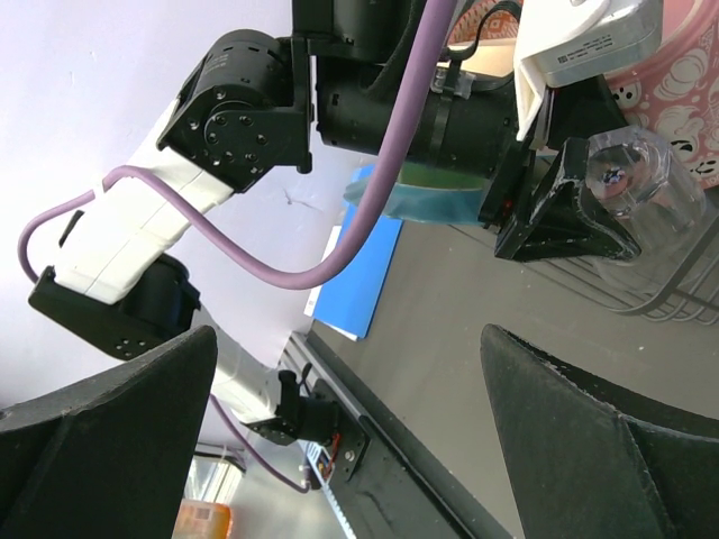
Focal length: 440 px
**Tell me whether the dish rack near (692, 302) sits left of the fingers. (Y/N)**
N

**how far is the dish rack in front of gripper along the direction its pointing
Use centimeters. Roughly is fine.**
11

